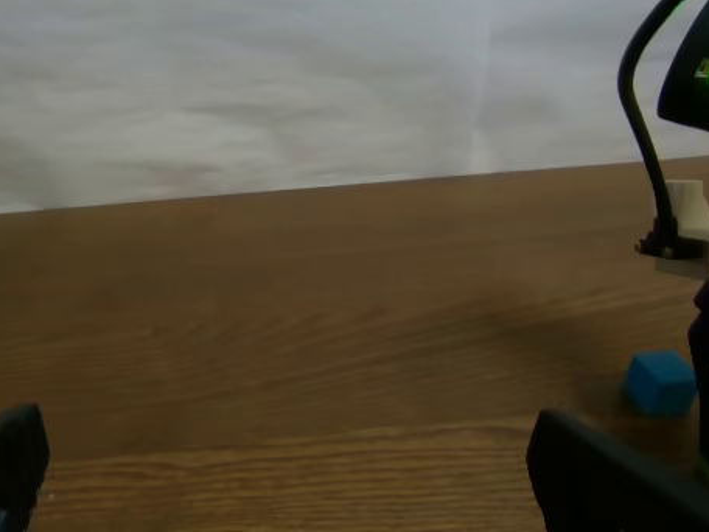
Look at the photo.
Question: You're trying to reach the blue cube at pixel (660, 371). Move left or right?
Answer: right

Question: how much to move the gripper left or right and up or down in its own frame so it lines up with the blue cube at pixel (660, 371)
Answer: 217 millimetres right and 123 millimetres down

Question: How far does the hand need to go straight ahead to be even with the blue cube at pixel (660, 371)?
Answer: around 181 millimetres

